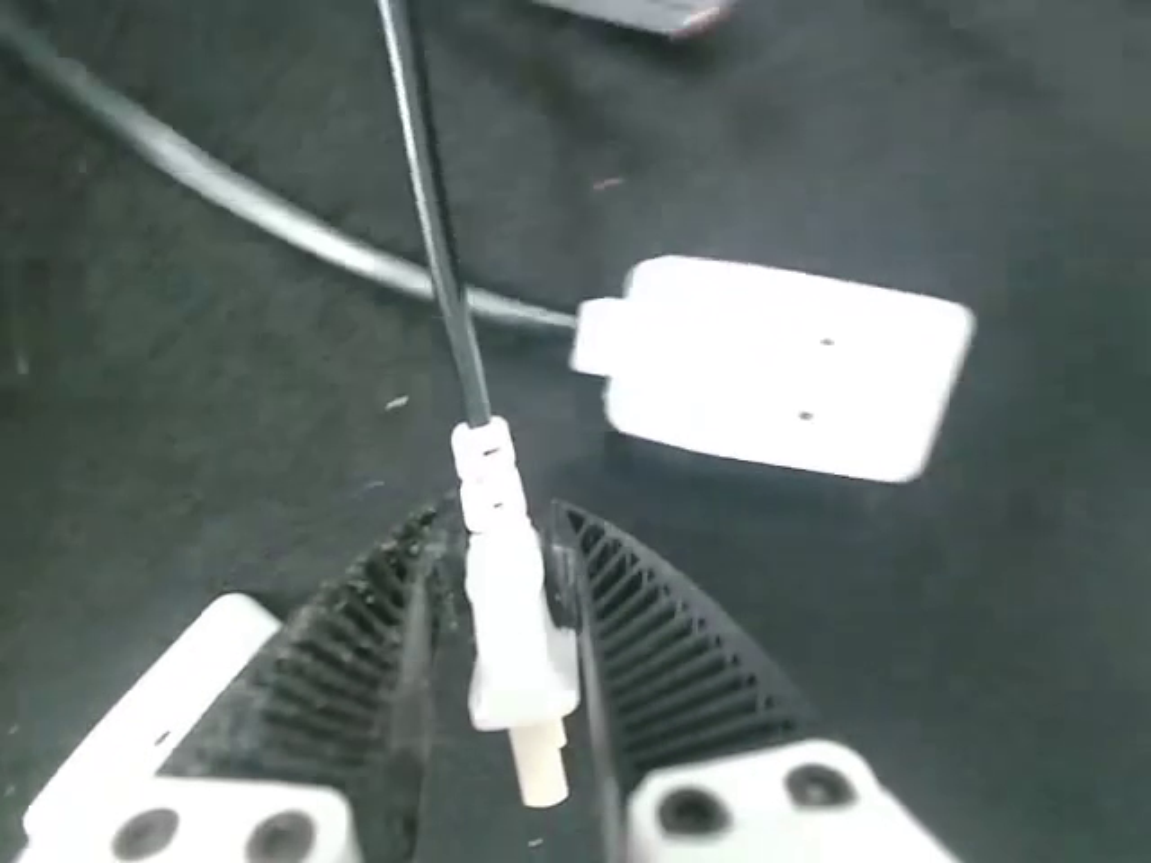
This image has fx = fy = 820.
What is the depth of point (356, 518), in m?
0.148
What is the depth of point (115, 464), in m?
0.143
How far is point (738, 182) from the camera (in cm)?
13.8
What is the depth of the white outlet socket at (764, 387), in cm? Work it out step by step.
Physical span ≈ 3.0 cm
Opposite edges: (751, 460), (785, 271)
Span in pixels = √((785 - 751)² + (460 - 271)²) = 192 px
Depth = focal length · physical span / span in pixels = 820 · 3.0 / 192 = 12.8 cm
